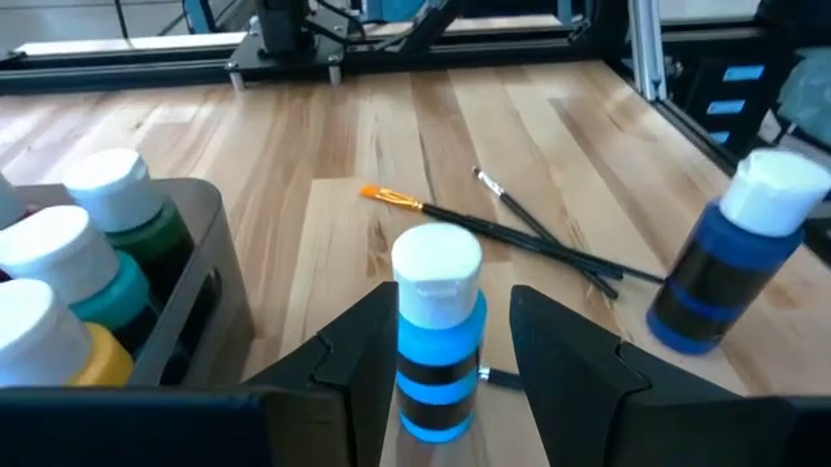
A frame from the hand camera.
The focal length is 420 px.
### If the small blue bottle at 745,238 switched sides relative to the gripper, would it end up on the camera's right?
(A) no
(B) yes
(A)

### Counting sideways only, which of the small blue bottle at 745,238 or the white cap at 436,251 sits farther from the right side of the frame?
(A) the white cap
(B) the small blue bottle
(A)

